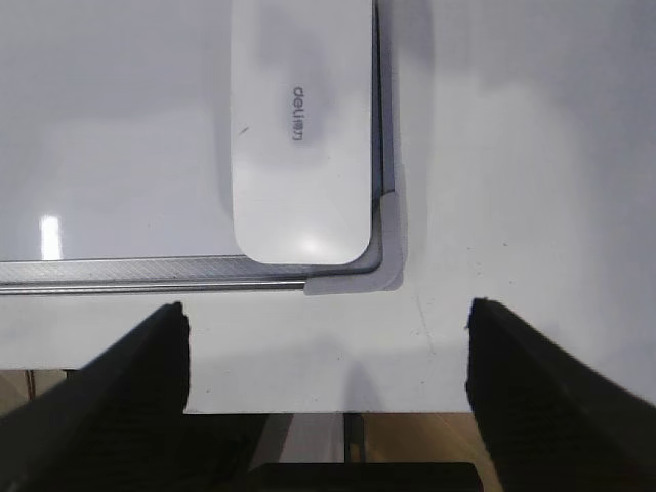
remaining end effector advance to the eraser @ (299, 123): 11.5 centimeters
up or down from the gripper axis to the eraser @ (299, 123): up
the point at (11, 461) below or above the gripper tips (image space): below
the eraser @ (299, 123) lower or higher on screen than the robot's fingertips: higher
